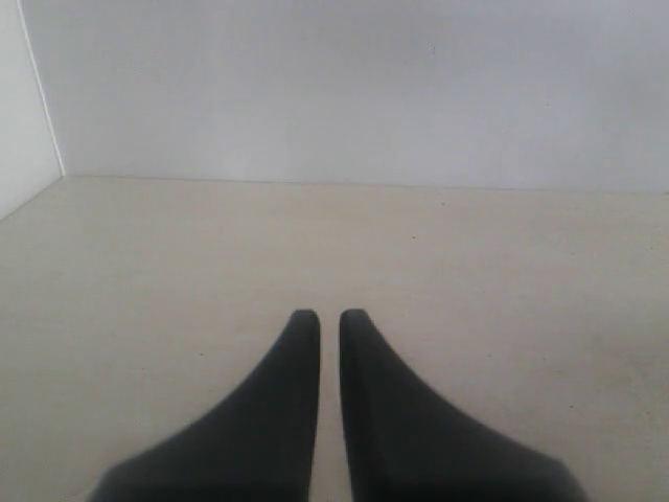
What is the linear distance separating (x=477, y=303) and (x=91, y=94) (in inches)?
20.11

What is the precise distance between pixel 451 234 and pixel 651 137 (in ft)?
0.92

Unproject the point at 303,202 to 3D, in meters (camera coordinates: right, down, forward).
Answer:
(-0.035, -0.031, 0.627)

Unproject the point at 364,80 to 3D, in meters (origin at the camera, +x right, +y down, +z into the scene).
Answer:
(0.037, -0.171, 0.597)

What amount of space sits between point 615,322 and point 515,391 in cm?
12.9

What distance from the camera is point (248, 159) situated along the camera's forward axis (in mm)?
662

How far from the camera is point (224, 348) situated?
39.9 cm

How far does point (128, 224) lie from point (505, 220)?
0.42 meters

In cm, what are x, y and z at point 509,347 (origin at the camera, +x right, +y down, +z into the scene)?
(13.8, 9.3, 40.3)

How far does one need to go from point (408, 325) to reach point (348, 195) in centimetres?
25.7

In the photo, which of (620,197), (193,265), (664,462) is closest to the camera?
(664,462)

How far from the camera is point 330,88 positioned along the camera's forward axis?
1.985ft

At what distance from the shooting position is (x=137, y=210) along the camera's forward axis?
1.988 ft

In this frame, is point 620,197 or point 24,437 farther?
point 620,197

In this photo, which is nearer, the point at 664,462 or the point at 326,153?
the point at 664,462

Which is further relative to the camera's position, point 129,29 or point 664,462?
point 129,29

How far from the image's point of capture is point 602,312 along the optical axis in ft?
1.45

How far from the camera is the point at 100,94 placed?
631mm

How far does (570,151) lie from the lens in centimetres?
62.9

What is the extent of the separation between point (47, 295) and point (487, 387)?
0.38m

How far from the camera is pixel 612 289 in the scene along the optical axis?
1.546 ft

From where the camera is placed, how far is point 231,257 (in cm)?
51.4

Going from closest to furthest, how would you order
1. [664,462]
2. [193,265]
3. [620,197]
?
[664,462] < [193,265] < [620,197]
